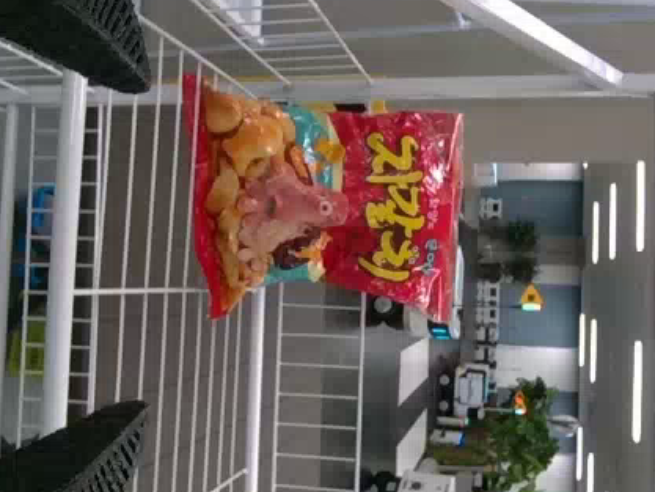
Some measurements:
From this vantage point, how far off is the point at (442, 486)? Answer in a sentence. It's 175 inches away.
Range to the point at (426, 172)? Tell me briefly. Roughly 19 inches.
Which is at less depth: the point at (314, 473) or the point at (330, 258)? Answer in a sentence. The point at (330, 258) is in front.
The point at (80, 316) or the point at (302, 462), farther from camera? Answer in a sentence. The point at (302, 462) is farther.
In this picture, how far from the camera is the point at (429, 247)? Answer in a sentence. I'd say 19 inches.
